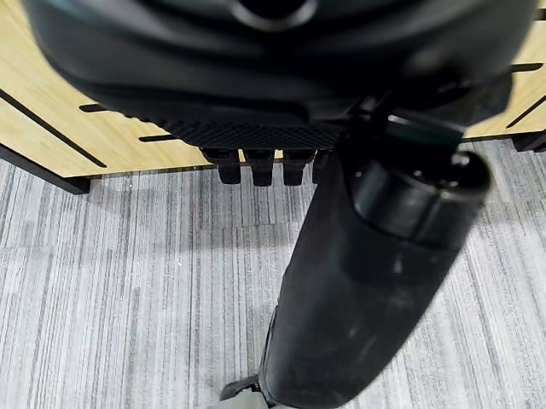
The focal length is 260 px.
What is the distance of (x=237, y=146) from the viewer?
0.085 metres

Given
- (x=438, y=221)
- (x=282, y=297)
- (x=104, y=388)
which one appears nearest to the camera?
(x=438, y=221)

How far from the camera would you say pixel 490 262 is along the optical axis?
2.090 feet

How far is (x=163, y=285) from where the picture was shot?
63.9 centimetres

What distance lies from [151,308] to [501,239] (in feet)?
2.896

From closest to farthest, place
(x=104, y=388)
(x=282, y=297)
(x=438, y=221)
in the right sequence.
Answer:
(x=438, y=221) → (x=282, y=297) → (x=104, y=388)

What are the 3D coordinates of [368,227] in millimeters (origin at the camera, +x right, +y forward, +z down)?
(15, 48, 2)

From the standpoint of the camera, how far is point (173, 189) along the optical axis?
2.331ft

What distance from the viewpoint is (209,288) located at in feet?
2.077

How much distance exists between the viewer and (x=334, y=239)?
0.054 m

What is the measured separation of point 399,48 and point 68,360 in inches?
33.49

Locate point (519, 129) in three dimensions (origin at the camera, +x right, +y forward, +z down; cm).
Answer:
(58.2, 64.5, -21.3)

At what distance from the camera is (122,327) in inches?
24.18

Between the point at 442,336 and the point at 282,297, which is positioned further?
the point at 442,336

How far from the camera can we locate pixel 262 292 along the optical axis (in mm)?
626

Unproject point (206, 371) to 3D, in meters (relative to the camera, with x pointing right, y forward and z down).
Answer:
(-0.181, 0.581, 0.354)

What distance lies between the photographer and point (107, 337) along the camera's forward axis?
60.9 cm

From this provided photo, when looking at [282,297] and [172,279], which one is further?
[172,279]

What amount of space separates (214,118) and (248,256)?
0.611 metres

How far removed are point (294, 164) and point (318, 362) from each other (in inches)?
3.74

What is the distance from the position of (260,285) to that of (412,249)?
0.612 meters

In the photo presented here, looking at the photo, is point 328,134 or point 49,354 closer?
point 328,134

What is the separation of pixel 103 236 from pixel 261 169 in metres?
0.709
